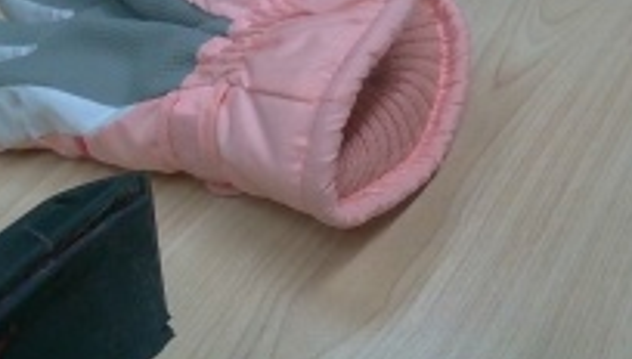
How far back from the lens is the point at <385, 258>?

about 178 mm

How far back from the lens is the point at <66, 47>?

about 235 mm

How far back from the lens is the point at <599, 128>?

about 201 mm

